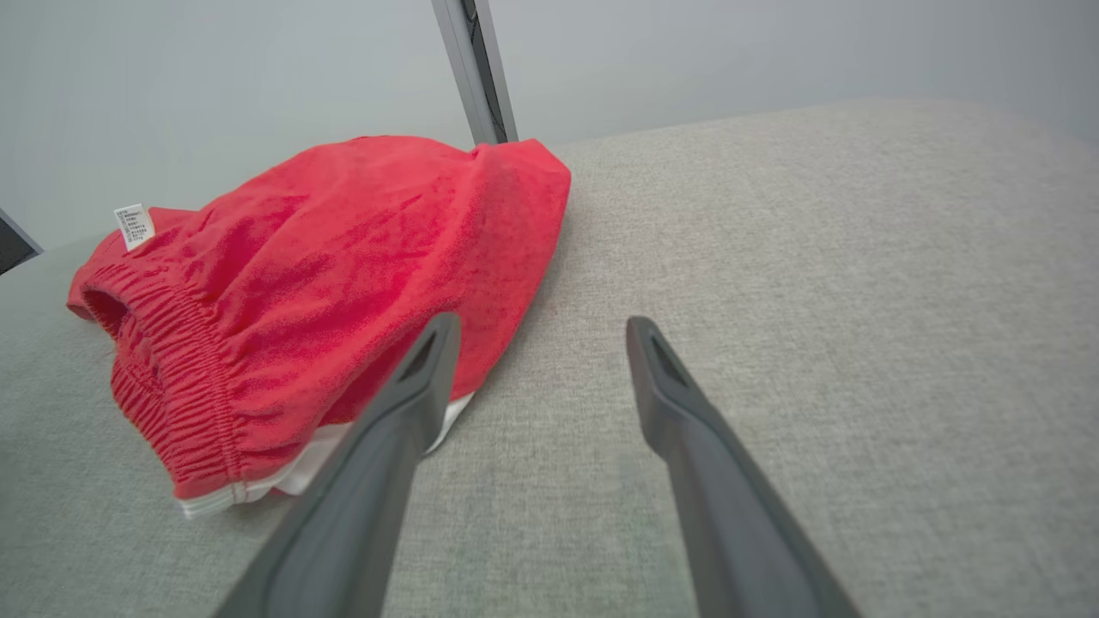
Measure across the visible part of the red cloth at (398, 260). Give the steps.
True size: about 20.5 cm
Endpoints: (112, 389), (568, 185)
Apparent size = sqrt((568 - 112)^2 + (389 - 185)^2) = 500 px
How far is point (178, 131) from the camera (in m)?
0.658
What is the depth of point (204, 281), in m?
0.139
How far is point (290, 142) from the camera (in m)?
0.664
